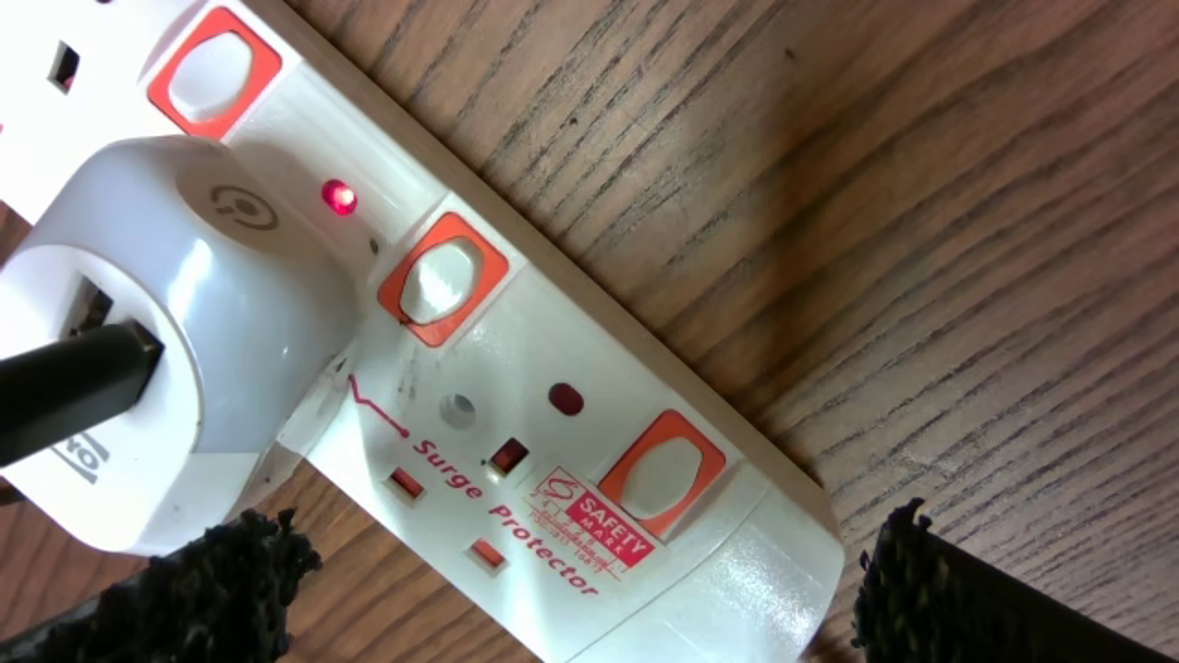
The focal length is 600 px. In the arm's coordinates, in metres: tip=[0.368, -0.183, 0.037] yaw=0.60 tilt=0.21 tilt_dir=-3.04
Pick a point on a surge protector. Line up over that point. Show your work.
Surge protector: pixel (608, 415)
Spot straight below the gripper: (603, 479)
Gap right in the picture ≈ 0.000 m
Gap up in the picture ≈ 0.013 m
Picture right, in the arm's axes = (cos(yaw), sin(yaw)) = (cos(0.60), sin(0.60)) = (0.825, 0.565)
Picture up, in the arm's axes = (-sin(yaw), cos(yaw)) = (-0.565, 0.825)
Move = gap right * picture right + gap up * picture up = 0.000 * (0.825, 0.565) + 0.013 * (-0.565, 0.825) = (-0.007, 0.011) m
New position = tip + move = (0.368, -0.183) + (-0.007, 0.011) = (0.361, -0.172) m
Length of the move = sqrt((-0.007)^2 + 0.011^2) = 0.013 m
Lined up before the move (within 0.02 m)? 0.013 < 0.02, so yes
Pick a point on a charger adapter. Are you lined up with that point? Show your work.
Charger adapter: pixel (185, 332)
Spot straight below the gripper: (603, 479)
Gap right in the picture ≈ -0.052 m
Gap up in the picture ≈ 0.038 m
Picture right, in the arm's axes = (cos(yaw), sin(yaw)) = (cos(0.60), sin(0.60)) = (0.825, 0.565)
Picture up, in the arm's axes = (-sin(yaw), cos(yaw)) = (-0.565, 0.825)
Move = gap right * picture right + gap up * picture up = -0.052 * (0.825, 0.565) + 0.038 * (-0.565, 0.825) = (-0.064, 0.002) m
New position = tip + move = (0.368, -0.183) + (-0.064, 0.002) = (0.304, -0.181) m
Length of the move = sqrt((-0.064)^2 + 0.002^2) = 0.064 m
Lined up (within 0.02 m)? 0.064 >= 0.02, so no
